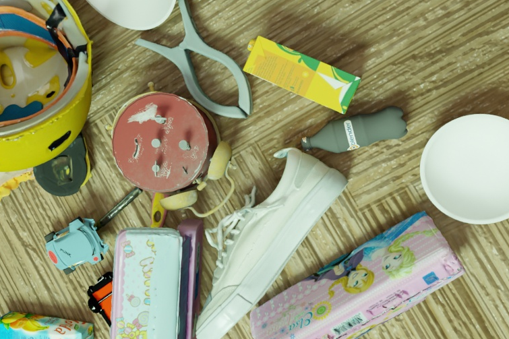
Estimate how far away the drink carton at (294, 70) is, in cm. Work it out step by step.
Opposite edges: (247, 49), (354, 95)
True size ~ 12.6 cm
Apparent size = sqrt((354 - 247)**2 + (95 - 49)**2) = 116 px
Focal length ~ 620 px
Distance = focal length * true size / apparent size = 620 * 12.6 / 116 = 67.3 cm
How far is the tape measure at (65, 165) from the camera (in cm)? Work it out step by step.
Opposite edges: (37, 182), (86, 145)
True size ~ 7.5 cm
Apparent size = sqrt((86 - 37)**2 + (182 - 145)**2) = 61 px
Distance = focal length * true size / apparent size = 620 * 7.5 / 61 = 76.2 cm
